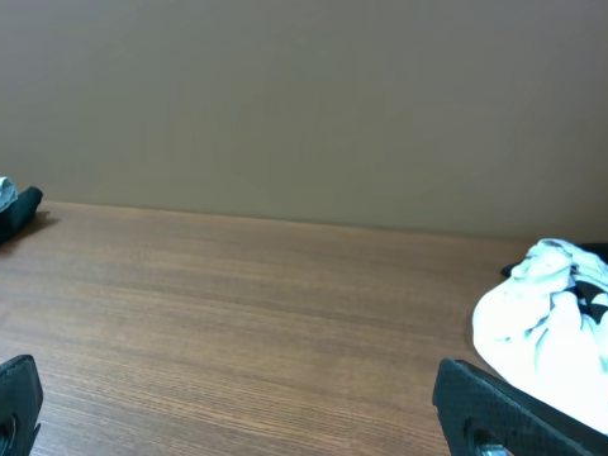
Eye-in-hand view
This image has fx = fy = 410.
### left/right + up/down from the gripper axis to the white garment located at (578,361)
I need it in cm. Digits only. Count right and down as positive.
(27.7, 17.3)

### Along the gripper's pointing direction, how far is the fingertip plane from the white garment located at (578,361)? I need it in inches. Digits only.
7.6

